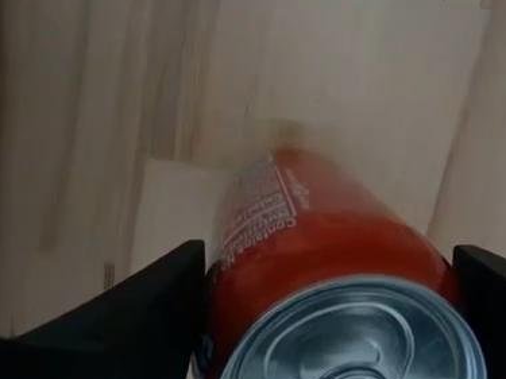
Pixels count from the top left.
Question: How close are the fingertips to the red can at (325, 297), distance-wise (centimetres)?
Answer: 2.8

